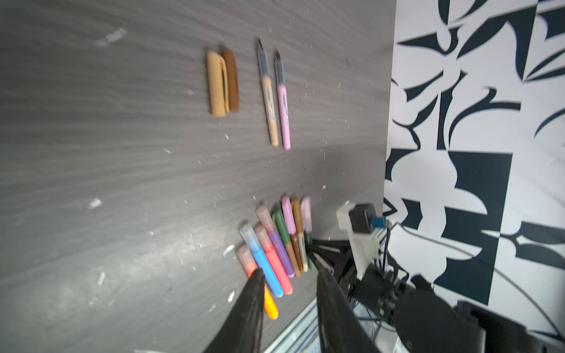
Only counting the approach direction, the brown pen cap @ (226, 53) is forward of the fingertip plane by 171 millimeters.
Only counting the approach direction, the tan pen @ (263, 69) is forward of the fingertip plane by 212 millimeters.
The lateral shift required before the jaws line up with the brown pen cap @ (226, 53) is 62 millimeters left.
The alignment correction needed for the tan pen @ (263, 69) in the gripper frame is 29 millimeters left and 81 millimeters up.
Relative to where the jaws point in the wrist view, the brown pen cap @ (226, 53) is 96 millimeters up.
